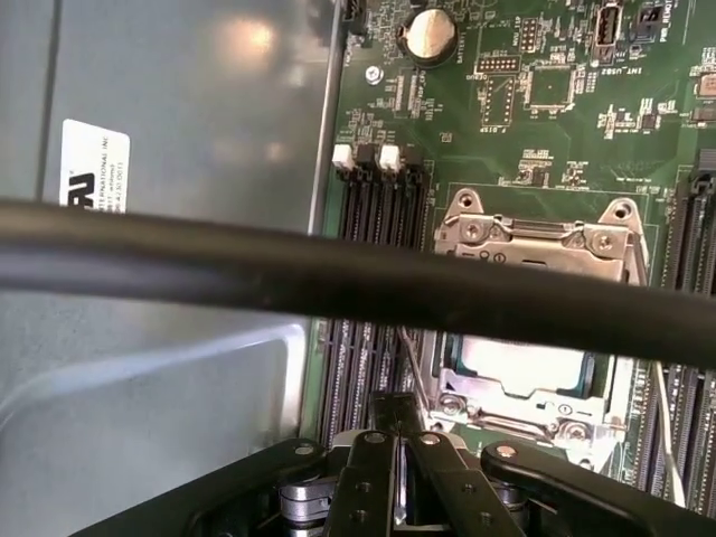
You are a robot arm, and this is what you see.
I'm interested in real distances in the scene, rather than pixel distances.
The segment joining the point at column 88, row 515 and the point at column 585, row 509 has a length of 5 in.
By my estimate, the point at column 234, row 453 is 7 in from the camera.
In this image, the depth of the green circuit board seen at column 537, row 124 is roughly 7 in.
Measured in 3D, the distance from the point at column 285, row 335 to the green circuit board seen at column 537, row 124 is 5 in.
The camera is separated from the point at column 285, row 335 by 8 in.
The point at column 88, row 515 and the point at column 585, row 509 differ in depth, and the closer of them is the point at column 585, row 509.
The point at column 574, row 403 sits 6 in from the camera.
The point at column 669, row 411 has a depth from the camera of 6 in.
